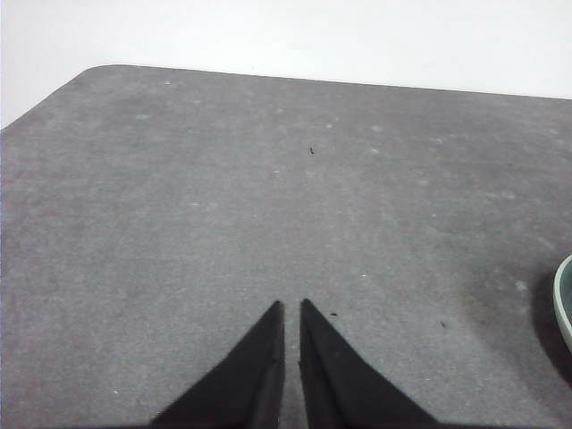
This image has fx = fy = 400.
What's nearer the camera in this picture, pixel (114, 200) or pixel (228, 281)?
pixel (228, 281)
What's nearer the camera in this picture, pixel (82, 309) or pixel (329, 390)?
pixel (329, 390)
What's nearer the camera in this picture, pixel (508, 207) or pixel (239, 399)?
pixel (239, 399)
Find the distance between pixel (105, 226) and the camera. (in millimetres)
roughly 324 mm
